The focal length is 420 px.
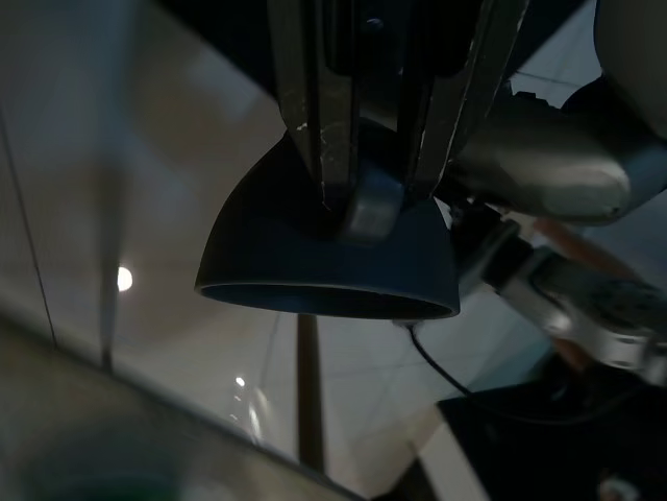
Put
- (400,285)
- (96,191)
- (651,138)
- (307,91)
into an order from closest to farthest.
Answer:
1. (307,91)
2. (400,285)
3. (651,138)
4. (96,191)

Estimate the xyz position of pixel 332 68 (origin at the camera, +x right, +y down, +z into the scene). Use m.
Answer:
(0.000, -0.028, 0.066)

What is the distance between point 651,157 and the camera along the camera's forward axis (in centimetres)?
26.6

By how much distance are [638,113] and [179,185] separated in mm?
788

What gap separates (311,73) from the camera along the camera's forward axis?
2.65 inches

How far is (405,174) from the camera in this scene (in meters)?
0.088

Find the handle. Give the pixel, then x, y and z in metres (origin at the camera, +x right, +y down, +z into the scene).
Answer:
(366, 203), at (0.007, -0.009, 0.086)

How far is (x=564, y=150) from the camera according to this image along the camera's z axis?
0.962 feet

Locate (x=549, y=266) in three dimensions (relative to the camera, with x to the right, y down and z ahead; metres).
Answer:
(0.172, 0.016, 0.335)

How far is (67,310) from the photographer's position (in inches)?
33.41

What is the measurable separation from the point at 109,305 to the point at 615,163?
0.889 m

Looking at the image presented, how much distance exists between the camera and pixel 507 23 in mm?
62

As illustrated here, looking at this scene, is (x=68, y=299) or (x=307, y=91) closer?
(x=307, y=91)

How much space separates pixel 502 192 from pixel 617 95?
0.094 meters

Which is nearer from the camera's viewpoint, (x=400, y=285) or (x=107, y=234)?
(x=400, y=285)

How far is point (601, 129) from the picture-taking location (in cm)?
28.1

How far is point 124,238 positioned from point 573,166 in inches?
32.19

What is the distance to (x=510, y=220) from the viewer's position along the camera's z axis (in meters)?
0.355
